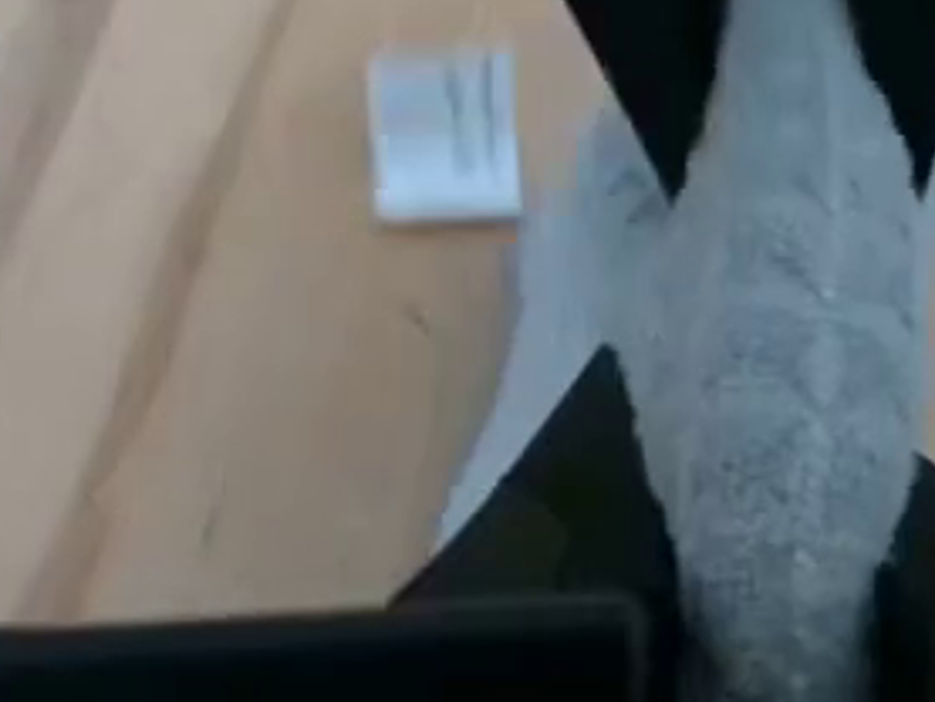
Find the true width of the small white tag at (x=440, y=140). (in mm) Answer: 35 mm
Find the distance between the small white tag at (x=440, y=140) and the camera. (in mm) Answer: 265 mm
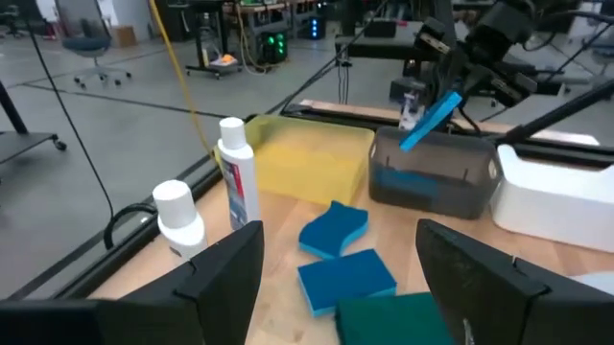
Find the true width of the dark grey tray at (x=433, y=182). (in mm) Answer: 182 mm
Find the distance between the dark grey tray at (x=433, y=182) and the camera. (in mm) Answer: 466 mm
